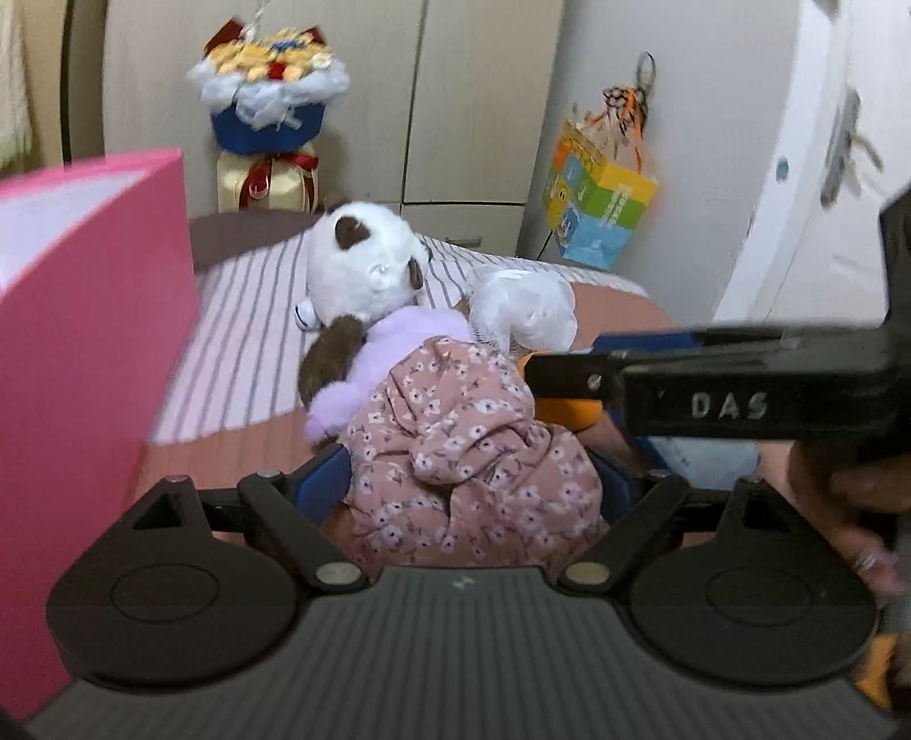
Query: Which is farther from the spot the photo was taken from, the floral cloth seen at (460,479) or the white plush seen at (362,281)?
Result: The white plush.
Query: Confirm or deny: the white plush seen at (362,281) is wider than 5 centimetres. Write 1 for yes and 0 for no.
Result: 1
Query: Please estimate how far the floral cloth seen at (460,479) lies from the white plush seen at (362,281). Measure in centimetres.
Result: 13.4 centimetres.
